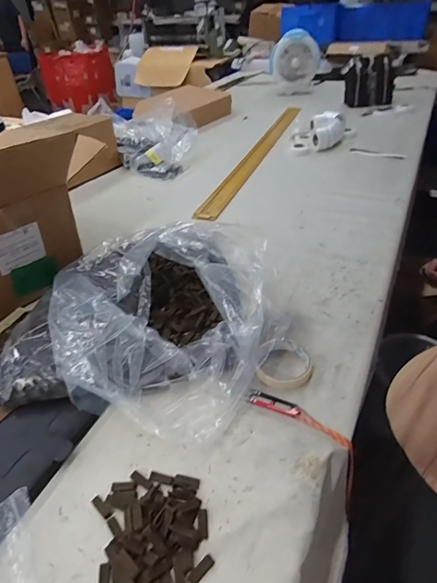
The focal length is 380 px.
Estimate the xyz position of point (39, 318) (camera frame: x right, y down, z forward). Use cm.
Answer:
(-26.9, 4.1, 56.2)

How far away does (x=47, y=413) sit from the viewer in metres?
0.502

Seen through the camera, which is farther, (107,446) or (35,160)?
(35,160)

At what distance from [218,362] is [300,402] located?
12.7 centimetres

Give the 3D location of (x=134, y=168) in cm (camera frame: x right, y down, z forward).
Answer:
(-28.0, -40.7, 124.5)

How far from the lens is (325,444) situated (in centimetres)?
46.7

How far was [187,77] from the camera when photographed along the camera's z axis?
237.3 centimetres

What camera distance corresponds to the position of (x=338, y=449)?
46.8cm

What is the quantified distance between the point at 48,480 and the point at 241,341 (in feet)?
1.024

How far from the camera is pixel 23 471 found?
44.0 cm

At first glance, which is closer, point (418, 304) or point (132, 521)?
point (132, 521)

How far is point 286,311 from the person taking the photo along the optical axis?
0.679 m

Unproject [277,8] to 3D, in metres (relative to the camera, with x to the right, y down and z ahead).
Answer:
(0.356, -1.716, 2.278)

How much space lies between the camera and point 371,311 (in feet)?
2.149

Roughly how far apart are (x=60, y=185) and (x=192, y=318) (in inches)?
13.55

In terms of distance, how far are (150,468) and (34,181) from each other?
49.2 cm

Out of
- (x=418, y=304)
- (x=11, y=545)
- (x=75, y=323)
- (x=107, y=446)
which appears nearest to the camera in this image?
(x=11, y=545)

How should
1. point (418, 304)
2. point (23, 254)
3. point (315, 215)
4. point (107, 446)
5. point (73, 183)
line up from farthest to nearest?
point (418, 304), point (73, 183), point (315, 215), point (23, 254), point (107, 446)

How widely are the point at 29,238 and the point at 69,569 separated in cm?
51.6

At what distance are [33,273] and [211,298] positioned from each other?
0.345 metres

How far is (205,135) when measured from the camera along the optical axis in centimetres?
139.7

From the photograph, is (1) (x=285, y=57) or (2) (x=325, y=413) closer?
(2) (x=325, y=413)

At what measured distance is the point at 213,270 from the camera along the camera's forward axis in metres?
0.675
